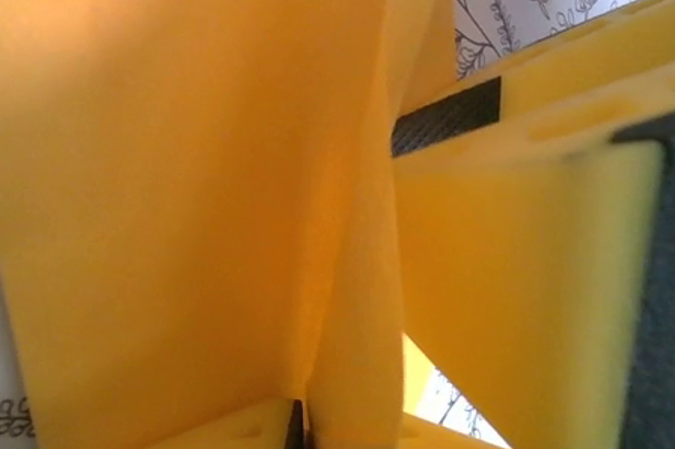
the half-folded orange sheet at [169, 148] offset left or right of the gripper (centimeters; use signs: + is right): -2.0
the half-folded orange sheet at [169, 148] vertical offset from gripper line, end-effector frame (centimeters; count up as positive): +4.6
